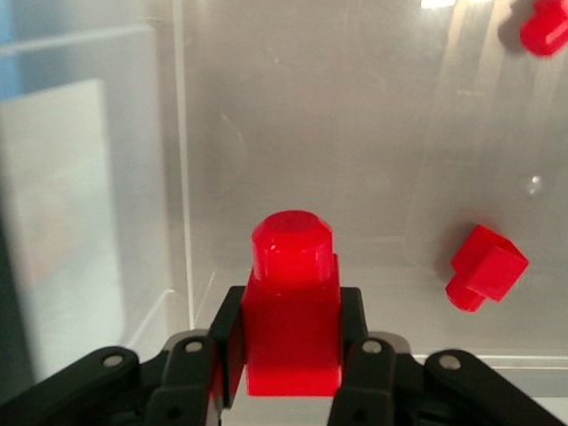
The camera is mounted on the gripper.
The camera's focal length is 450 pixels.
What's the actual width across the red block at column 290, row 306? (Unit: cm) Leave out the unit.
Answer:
3.0
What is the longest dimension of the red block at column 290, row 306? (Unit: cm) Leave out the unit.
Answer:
5.8
